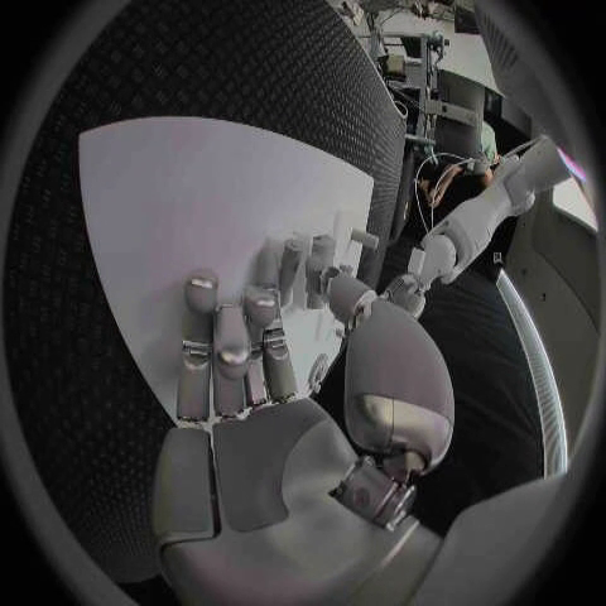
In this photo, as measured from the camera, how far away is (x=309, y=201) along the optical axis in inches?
6.14

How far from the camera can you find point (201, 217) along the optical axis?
84mm

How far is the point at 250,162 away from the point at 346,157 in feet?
0.510

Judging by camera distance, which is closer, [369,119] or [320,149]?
[320,149]

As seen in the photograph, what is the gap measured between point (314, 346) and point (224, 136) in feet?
0.867

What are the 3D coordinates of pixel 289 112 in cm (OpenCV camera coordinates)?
(-0.8, -11.9, 10.4)

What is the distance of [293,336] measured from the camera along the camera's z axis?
210mm

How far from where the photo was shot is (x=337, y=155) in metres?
0.174

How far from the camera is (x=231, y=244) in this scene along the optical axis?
10.7 cm

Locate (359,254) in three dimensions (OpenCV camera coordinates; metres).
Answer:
(0.121, -0.077, 0.335)

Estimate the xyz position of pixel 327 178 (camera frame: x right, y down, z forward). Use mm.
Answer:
(30, -106, 166)

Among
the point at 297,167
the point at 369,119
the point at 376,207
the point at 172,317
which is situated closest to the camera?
the point at 172,317

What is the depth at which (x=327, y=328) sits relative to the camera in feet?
1.022

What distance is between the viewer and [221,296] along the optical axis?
112 millimetres

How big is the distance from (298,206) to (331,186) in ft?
0.199

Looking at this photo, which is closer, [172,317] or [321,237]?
[172,317]

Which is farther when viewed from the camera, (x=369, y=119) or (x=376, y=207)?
(x=376, y=207)

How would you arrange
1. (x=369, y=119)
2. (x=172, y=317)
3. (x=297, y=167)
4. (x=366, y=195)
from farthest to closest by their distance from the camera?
1. (x=366, y=195)
2. (x=369, y=119)
3. (x=297, y=167)
4. (x=172, y=317)

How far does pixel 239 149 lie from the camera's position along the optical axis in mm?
86

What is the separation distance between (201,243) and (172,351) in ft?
0.195

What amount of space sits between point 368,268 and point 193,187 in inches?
18.45

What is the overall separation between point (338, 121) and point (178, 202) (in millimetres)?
184

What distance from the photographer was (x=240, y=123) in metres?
0.080
